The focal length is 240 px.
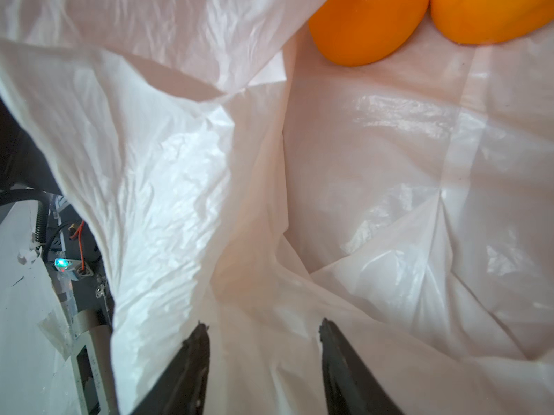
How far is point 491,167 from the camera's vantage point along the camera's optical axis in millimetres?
125

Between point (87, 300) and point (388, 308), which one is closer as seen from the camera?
point (388, 308)

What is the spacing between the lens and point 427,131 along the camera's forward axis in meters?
0.140

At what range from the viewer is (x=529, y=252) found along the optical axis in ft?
0.385

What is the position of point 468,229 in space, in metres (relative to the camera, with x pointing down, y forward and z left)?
(0.010, 0.126, -0.098)

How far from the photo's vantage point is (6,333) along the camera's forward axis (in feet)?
0.891

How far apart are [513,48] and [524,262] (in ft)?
0.349

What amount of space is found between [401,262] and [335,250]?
0.116 ft

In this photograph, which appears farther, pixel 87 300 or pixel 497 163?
pixel 87 300

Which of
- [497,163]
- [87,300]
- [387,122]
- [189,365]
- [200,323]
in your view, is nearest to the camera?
[189,365]

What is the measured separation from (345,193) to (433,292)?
0.067 metres

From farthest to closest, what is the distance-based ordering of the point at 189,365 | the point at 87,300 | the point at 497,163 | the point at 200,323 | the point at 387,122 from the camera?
the point at 87,300 > the point at 387,122 > the point at 497,163 > the point at 200,323 > the point at 189,365

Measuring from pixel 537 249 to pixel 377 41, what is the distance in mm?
130

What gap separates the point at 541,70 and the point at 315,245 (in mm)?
144

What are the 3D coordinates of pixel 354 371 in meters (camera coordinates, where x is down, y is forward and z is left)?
(0.044, 0.069, -0.022)

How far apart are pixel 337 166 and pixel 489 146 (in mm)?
77

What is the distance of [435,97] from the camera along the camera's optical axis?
0.141 meters

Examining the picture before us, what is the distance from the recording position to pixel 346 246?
14.7cm

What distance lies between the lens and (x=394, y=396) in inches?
3.99

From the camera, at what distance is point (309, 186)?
164mm

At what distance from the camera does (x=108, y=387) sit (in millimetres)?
173

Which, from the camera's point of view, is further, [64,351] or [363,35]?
[64,351]

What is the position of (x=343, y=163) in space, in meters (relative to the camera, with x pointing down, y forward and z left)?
(-0.028, 0.158, -0.044)
